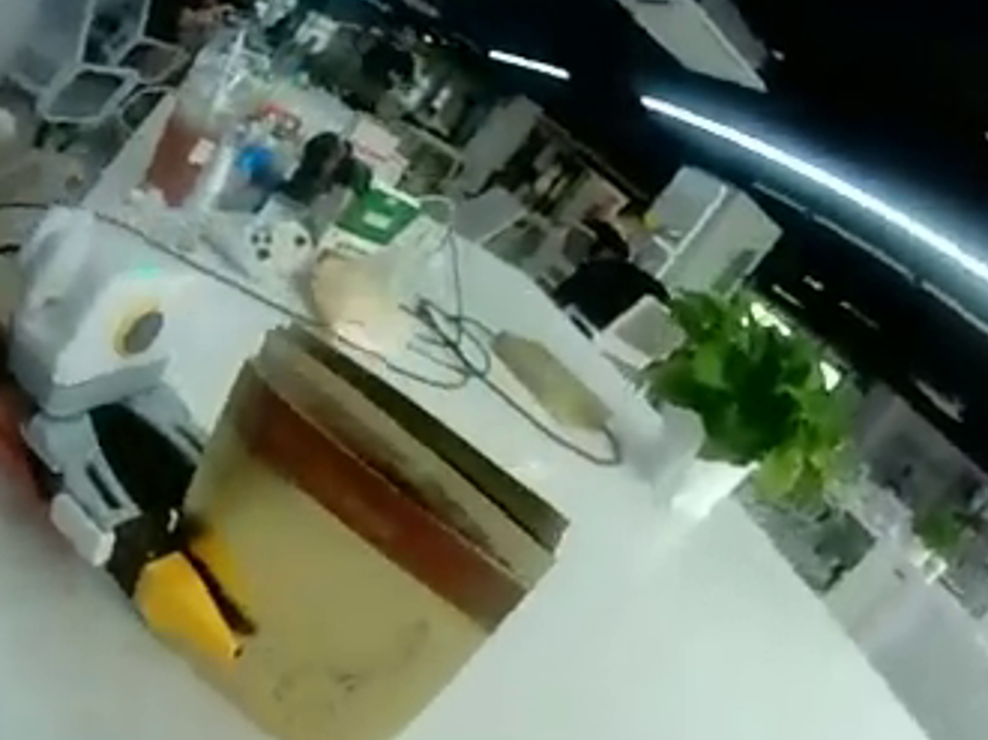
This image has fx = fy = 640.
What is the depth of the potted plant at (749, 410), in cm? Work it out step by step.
Actual size ≈ 26.0 cm
Edges: (735, 300), (760, 487)
Apparent size = √((760 − 735)² + (487 − 300)²) = 189 px
Distance = focal length × actual size ÷ apparent size = 640 × 26.0 ÷ 189 = 88.0 cm
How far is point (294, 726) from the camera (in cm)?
24.4
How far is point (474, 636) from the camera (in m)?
0.211
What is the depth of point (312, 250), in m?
0.697
